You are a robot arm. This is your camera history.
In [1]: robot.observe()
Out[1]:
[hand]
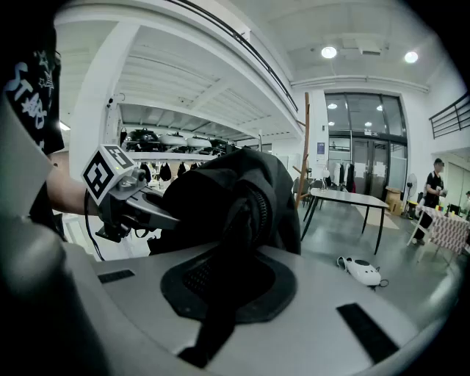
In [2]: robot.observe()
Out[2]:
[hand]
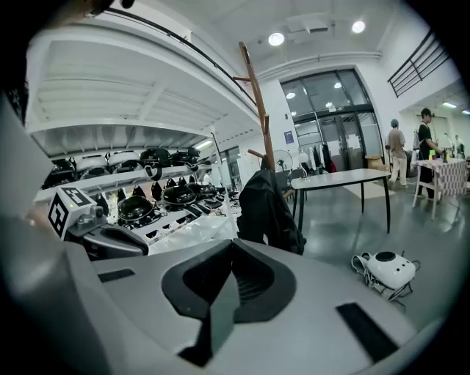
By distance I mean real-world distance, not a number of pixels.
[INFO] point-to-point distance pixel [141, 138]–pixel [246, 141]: 4.40 m.
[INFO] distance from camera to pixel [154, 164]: 0.84 m.
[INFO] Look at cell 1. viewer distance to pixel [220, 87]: 1.57 m.
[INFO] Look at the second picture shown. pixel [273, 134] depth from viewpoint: 4.15 m.
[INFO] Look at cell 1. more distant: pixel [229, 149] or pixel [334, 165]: Pixel [334, 165].
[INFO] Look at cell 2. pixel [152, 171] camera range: 0.76 m.
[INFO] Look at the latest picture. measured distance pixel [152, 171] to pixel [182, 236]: 0.95 m.
